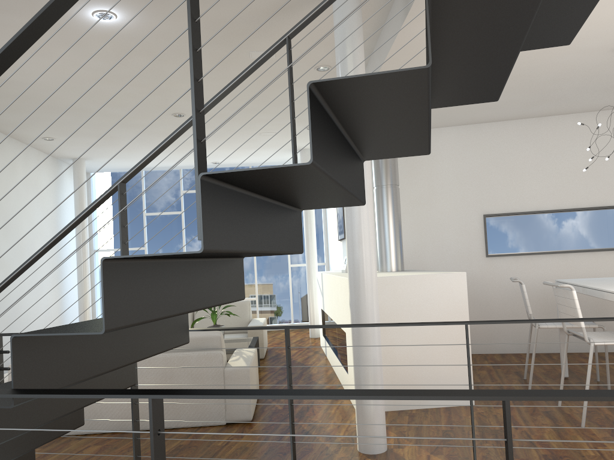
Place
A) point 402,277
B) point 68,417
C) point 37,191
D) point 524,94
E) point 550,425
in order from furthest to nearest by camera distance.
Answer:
point 37,191 → point 524,94 → point 402,277 → point 550,425 → point 68,417

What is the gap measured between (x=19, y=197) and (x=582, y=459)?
5.51m

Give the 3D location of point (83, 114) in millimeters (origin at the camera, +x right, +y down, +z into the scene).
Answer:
(-2024, -1172, 4817)

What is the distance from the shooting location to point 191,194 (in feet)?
25.4

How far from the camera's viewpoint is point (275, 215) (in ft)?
5.51

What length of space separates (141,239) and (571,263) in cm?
557

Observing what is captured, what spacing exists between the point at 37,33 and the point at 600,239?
16.3ft

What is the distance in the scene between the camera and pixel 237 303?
235 inches

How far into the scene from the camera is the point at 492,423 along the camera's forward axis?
299 cm

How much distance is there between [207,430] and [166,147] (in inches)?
70.5

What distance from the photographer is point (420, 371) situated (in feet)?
11.0

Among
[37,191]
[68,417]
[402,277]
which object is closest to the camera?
[68,417]

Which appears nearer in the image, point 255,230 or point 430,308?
point 255,230

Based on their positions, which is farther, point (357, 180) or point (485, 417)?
point (485, 417)

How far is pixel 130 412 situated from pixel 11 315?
2.83 m

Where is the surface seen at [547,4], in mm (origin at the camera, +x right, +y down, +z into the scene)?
(685, -684, 1516)

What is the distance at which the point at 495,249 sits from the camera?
5128 mm

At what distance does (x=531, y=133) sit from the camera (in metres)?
4.99

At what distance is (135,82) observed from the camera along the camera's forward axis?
4.07 m

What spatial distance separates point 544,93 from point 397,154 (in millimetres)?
2955

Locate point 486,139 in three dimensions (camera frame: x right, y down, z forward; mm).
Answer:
(1716, -995, 5079)

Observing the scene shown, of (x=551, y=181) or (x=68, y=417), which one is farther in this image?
(x=551, y=181)

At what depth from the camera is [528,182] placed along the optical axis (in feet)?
16.4
